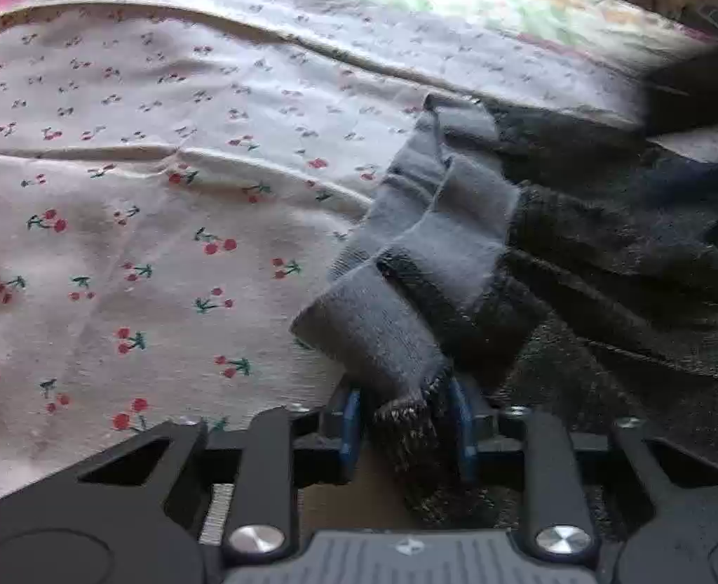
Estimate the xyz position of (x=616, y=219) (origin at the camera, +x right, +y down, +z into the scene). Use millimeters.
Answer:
(144, -40, 265)

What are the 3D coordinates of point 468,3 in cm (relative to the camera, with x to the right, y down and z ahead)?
(13.3, -36.7, 58.3)

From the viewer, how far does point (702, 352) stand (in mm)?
212

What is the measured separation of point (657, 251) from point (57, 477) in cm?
27.5

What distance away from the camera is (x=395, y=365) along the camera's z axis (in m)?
0.141

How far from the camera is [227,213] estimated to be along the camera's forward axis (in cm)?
22.2

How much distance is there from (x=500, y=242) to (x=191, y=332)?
0.469 feet

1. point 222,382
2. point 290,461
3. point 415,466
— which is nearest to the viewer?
point 290,461

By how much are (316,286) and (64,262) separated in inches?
4.22

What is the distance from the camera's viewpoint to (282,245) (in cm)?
21.6

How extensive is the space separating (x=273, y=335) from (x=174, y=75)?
21.8 cm

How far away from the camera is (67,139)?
25.1cm

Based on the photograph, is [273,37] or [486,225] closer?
[486,225]

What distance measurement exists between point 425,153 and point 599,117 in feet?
0.730

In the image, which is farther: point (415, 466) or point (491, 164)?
point (491, 164)

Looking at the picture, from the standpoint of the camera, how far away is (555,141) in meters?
0.324

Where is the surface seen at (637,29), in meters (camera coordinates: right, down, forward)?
(0.474, -0.454, 0.725)

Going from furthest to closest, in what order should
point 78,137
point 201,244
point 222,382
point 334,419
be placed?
point 78,137 > point 201,244 > point 222,382 > point 334,419

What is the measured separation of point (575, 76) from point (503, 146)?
239 mm

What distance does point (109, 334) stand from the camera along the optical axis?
0.581 feet

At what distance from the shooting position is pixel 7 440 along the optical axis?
142 millimetres

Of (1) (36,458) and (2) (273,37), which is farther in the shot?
(2) (273,37)

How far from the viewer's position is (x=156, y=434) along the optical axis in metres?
0.091
